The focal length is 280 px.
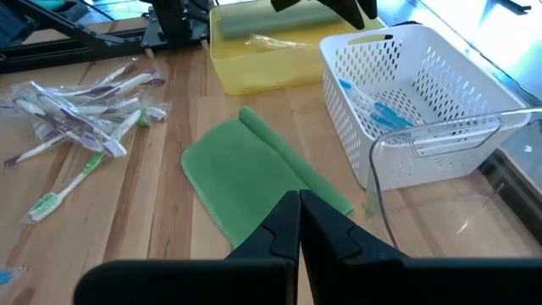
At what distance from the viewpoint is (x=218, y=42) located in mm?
469

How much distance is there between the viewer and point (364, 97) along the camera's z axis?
1.167 ft

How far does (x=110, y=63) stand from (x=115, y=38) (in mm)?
52

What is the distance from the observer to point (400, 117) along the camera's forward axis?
0.329 meters

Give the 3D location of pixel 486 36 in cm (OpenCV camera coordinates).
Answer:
(158.0, -87.2, 204.0)

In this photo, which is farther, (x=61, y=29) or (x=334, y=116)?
(x=61, y=29)

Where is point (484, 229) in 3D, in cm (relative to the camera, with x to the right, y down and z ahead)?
(19.6, 7.3, 25.5)

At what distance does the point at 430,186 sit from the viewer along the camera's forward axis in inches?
11.40

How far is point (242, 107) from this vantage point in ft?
1.235

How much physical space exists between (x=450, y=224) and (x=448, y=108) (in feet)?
0.478

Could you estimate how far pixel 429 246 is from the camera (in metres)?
0.249

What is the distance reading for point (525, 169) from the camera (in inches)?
10.60

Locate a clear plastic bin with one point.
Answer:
[440, 179]

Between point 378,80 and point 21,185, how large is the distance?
1.599ft

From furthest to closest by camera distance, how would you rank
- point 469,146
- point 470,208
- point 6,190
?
point 6,190, point 470,208, point 469,146

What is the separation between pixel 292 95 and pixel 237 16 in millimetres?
211

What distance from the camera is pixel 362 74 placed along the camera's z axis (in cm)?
38.7

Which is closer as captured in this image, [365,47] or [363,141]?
[363,141]
